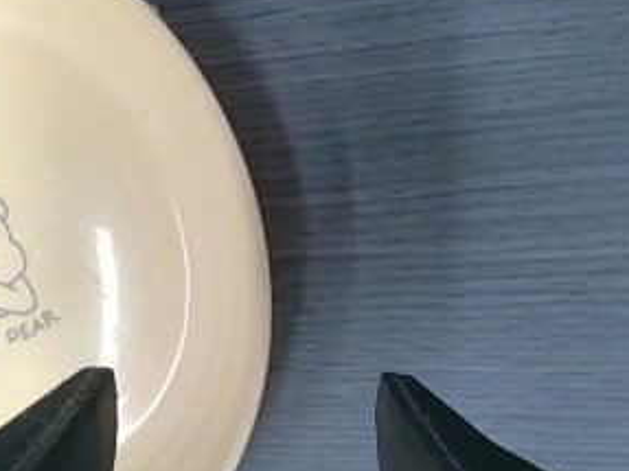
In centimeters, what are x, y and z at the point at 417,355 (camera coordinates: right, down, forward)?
(2.6, 3.1, 22.2)

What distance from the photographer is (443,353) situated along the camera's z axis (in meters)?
0.220

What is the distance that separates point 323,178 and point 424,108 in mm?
30

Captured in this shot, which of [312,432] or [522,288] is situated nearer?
[522,288]

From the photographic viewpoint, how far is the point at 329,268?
224 mm

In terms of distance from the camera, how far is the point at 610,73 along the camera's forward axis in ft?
0.656

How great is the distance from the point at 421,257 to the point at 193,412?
71 millimetres

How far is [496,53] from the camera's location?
0.205 m

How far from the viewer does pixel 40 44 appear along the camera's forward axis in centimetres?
21.7

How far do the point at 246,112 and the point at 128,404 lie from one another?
0.085 meters

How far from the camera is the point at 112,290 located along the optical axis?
8.94 inches

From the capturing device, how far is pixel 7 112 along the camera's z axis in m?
0.226

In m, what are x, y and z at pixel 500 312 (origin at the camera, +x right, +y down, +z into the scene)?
(0.046, 0.019, 0.215)

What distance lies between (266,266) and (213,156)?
0.030 meters

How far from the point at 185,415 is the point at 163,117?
7.8 cm

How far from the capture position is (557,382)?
0.215m

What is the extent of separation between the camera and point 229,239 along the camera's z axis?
8.41 inches

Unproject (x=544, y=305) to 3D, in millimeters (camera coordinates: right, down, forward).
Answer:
(56, 17, 212)

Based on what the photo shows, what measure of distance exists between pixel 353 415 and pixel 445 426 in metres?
0.118
